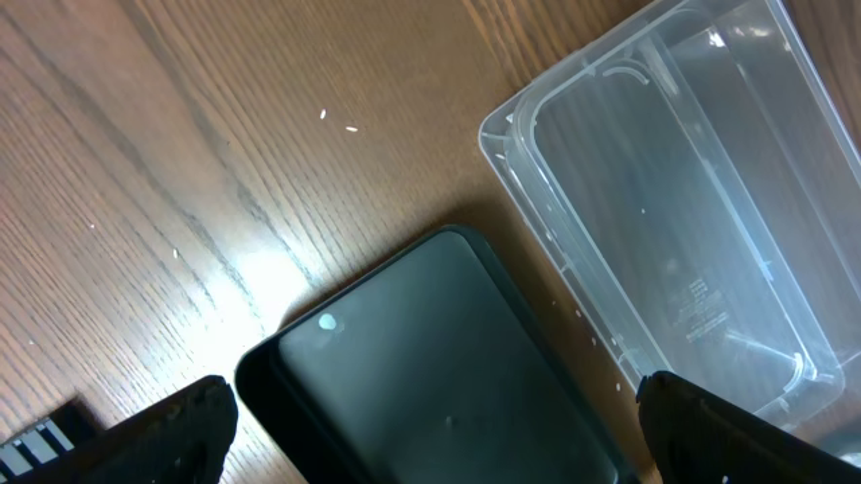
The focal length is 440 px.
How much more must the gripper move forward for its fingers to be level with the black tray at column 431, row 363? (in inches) It's 7.2 in.
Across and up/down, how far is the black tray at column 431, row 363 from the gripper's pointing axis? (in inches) Go 0.1 in to the left and 6.0 in down.
